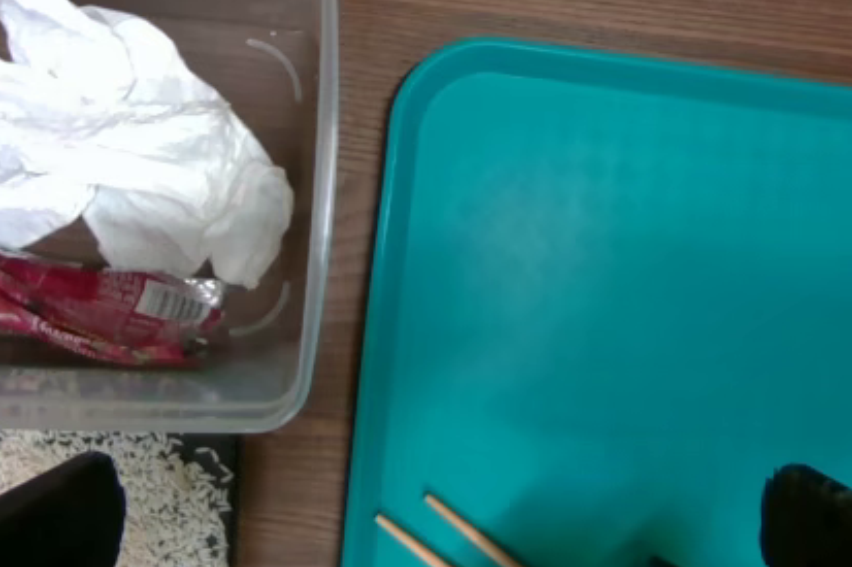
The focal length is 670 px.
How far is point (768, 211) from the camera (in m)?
0.357
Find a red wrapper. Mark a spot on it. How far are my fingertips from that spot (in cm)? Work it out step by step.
Where the fingertips would meet: pixel (438, 490), depth: about 9.5 cm
Red wrapper: pixel (124, 316), depth: about 30.8 cm
Ahead = object depth - fingertip depth = 30.8 - 9.5 = 21.3 cm
Right of the fingertips: about -14.7 cm
Down from the fingertips: about -0.5 cm
Total distance = sqrt(ahead^2 + right^2 + down^2) = sqrt(21.3^2 + (-14.7)^2 + (-0.5)^2) = 25.9 cm
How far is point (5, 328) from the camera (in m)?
0.294
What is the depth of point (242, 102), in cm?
33.0
